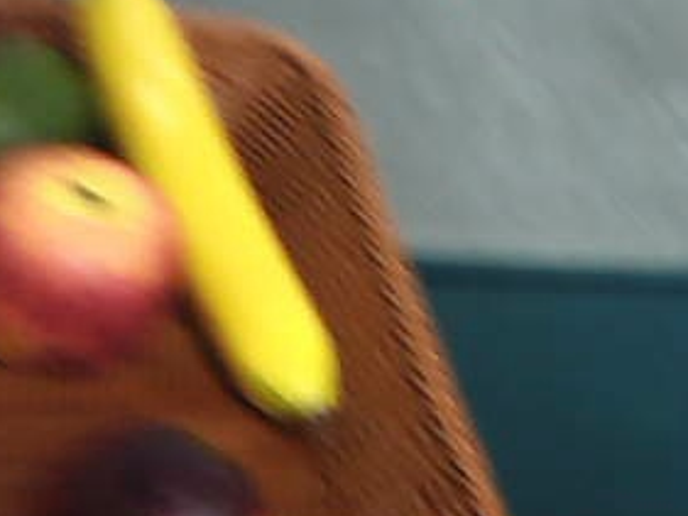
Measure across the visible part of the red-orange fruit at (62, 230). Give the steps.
Actual size ~ 6.9 cm
Edges: (62, 147), (62, 360)
Size in pixels = 360 - 147 = 213 px
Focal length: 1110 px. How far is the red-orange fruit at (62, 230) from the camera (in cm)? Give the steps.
Distance = focal length * actual size / size in pixels = 1110 * 6.9 / 213 = 36.0 cm
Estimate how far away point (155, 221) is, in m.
0.364
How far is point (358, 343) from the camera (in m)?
0.415
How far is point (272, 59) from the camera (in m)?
0.472
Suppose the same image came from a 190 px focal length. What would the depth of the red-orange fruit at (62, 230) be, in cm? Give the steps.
Distance = focal length * actual size / size in pixels = 190 * 6.9 / 213 = 6.2 cm
